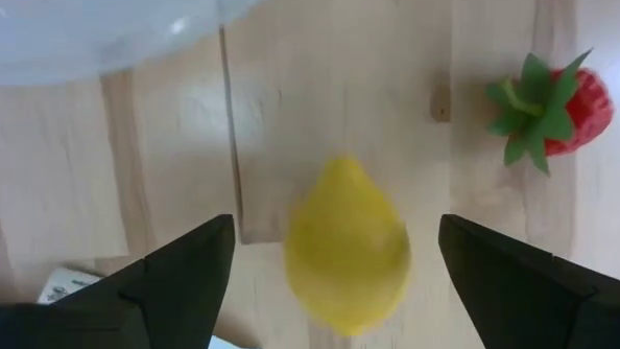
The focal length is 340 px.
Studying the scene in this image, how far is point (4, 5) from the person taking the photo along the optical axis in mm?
116

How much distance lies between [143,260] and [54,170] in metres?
0.084

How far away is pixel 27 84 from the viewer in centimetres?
12.1

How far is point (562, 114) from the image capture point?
0.105 m

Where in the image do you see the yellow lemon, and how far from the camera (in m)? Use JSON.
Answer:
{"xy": [349, 249], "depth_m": 0.105}

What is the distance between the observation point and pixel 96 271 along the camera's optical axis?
5.40 inches

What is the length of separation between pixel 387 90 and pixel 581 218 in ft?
0.355

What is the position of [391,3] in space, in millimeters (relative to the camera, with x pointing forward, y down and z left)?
(127, -65, -31)

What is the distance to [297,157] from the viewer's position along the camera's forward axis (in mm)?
135

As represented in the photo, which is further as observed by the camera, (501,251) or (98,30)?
(98,30)

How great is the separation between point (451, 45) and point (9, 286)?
0.198m

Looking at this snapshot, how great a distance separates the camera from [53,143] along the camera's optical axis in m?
0.126

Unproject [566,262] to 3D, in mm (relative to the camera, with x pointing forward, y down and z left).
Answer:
(73, 19, -56)

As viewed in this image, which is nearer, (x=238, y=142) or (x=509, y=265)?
(x=509, y=265)

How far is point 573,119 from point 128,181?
162mm

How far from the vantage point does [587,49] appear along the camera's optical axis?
13.7 cm

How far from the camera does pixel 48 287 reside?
0.130 m
